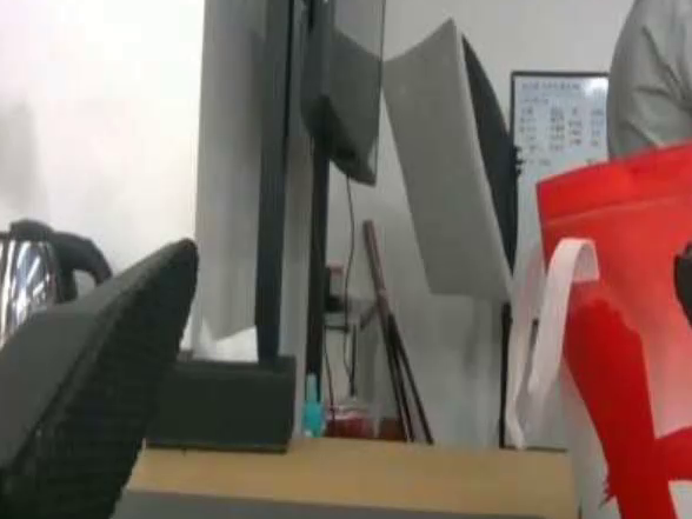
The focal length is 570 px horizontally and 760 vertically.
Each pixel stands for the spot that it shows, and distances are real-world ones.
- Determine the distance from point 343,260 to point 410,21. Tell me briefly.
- The Euclidean distance from point 343,260 to point 410,21 measures 1012 millimetres.
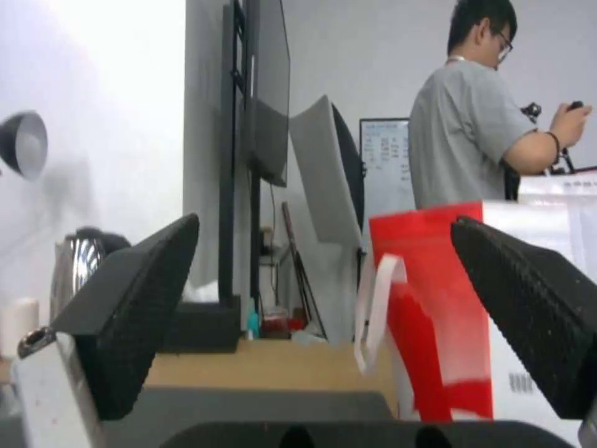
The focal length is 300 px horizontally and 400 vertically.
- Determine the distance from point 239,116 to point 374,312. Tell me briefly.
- The Euclidean distance from point 239,116 to point 374,312 measures 875 millimetres.
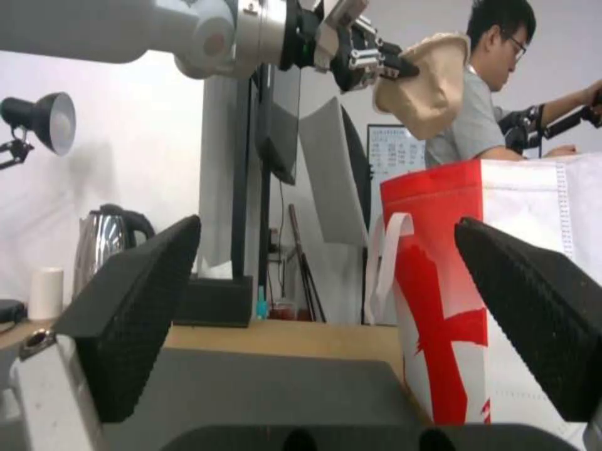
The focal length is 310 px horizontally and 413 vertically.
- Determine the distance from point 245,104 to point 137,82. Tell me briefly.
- The Euclidean distance from point 245,104 to point 137,82 measures 333 millimetres.
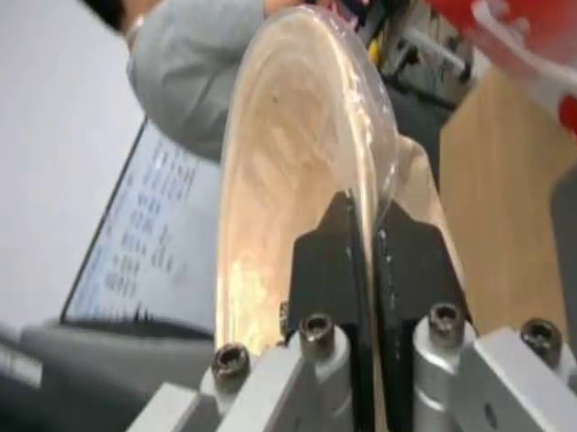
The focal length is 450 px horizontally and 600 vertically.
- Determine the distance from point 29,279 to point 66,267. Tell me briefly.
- The Euclidean distance from point 29,279 to point 66,267 measures 177 millimetres.
